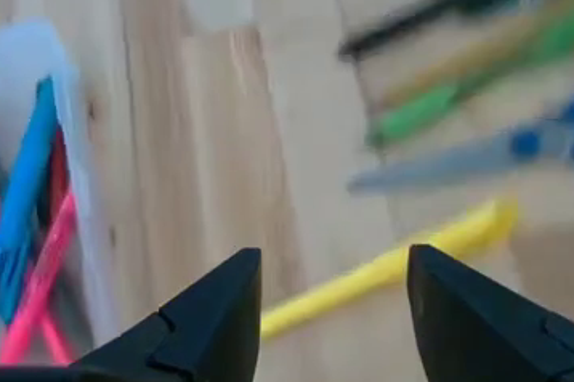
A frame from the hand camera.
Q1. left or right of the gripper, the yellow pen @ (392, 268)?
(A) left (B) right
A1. B

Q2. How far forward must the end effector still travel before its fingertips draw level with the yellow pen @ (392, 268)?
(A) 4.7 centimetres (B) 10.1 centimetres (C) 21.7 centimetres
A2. B

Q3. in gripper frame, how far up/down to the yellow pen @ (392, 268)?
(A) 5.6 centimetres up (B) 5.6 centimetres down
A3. B

